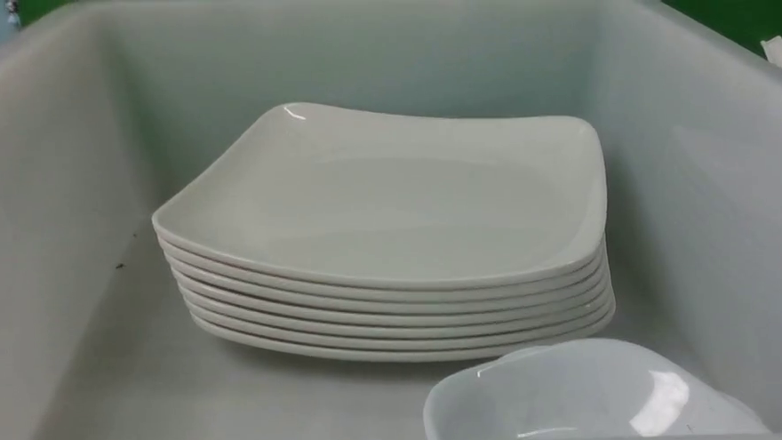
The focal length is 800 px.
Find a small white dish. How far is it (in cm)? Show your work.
Pixel: (357, 198)
Endpoints: (185, 187), (605, 209)
Size in the image = √((605 - 185)² + (209 - 187)²) = 421 px
Actual size ≈ 24.0 cm
Distance = focal length · actual size / size in the image = 800 · 24.0 / 421 = 45.6 cm
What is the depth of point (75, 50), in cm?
49.7
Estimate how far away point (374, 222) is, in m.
0.457
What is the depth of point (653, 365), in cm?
34.7
